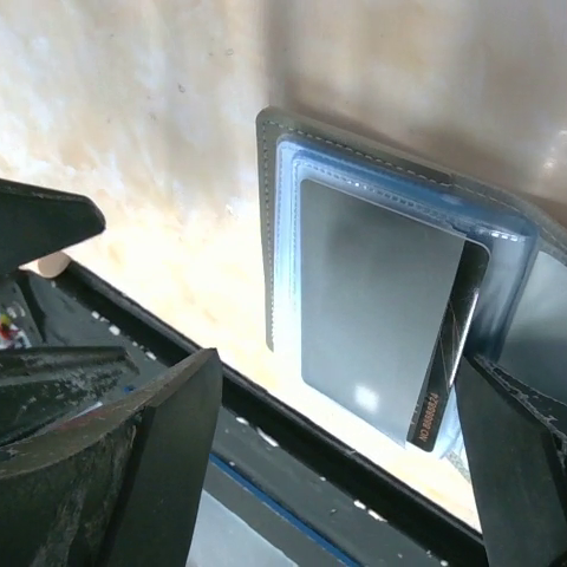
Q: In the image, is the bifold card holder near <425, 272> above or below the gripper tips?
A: Above.
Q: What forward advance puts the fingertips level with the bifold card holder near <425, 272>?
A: 0.5 centimeters.
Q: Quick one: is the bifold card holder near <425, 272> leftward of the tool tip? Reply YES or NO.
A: NO.
